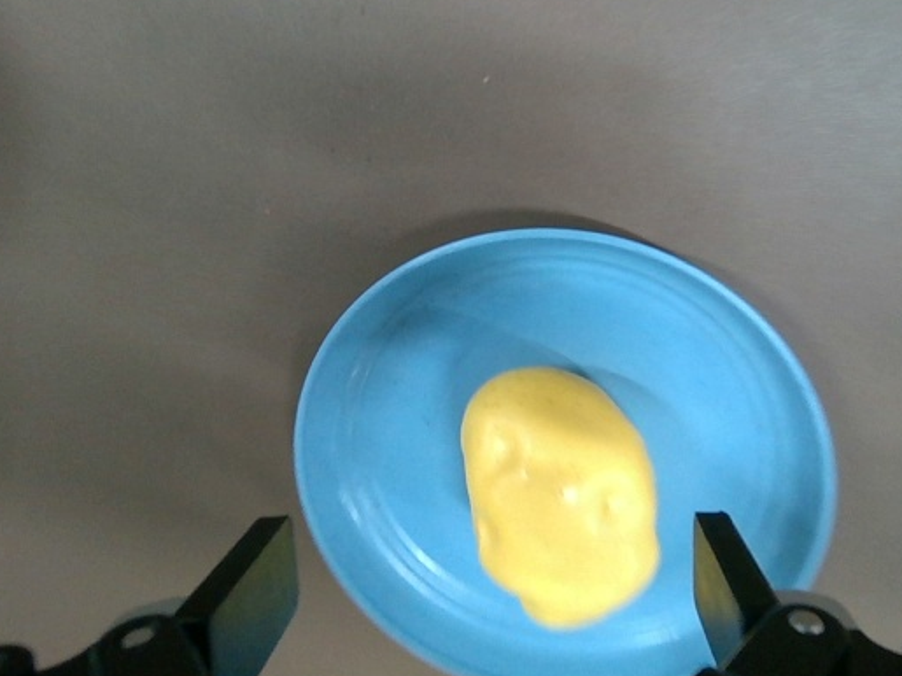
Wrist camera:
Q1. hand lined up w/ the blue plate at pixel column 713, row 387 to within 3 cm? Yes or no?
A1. no

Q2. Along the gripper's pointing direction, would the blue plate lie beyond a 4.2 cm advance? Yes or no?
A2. yes

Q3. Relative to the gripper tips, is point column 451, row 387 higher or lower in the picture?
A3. higher

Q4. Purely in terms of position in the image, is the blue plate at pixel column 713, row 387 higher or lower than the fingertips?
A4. higher

